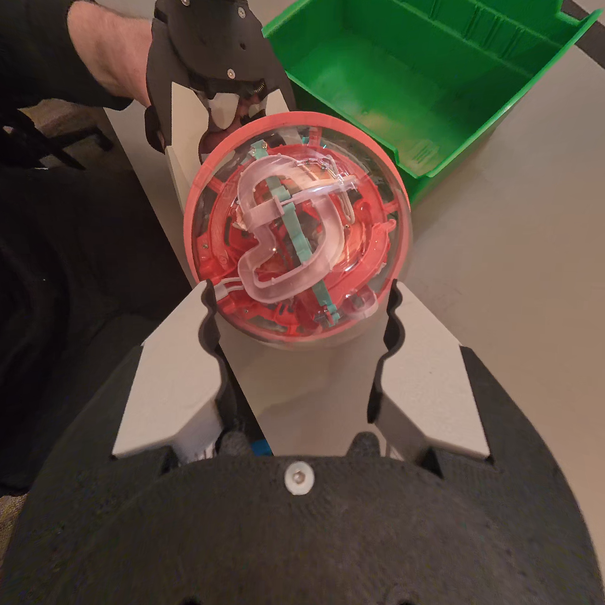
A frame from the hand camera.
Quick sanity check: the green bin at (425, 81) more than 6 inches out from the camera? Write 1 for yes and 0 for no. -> 1
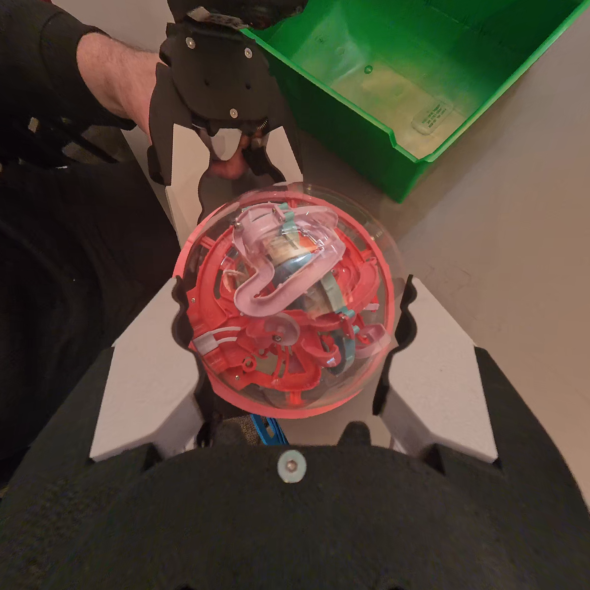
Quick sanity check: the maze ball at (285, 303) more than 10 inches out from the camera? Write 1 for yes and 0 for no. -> 0
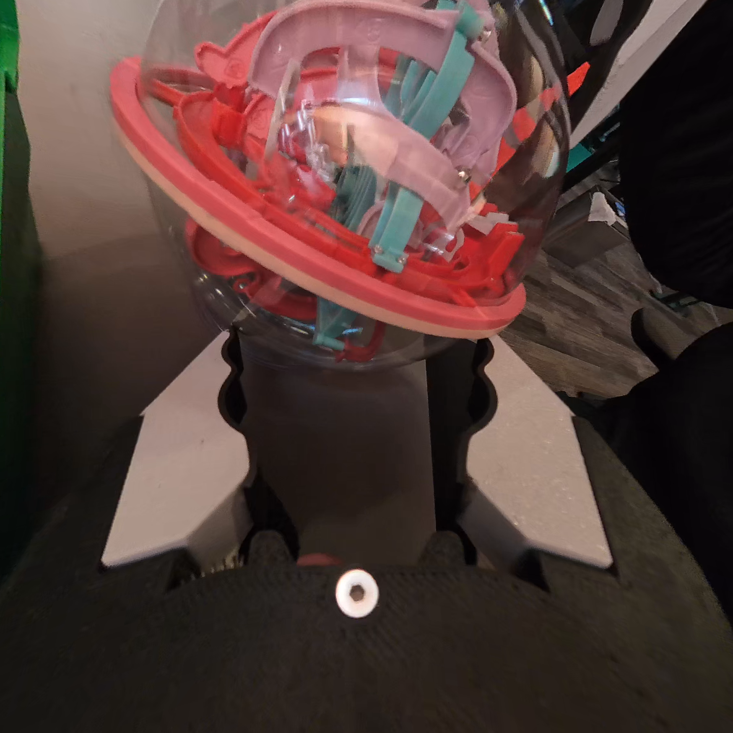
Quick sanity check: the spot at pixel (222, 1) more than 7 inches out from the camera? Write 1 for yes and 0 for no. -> 0
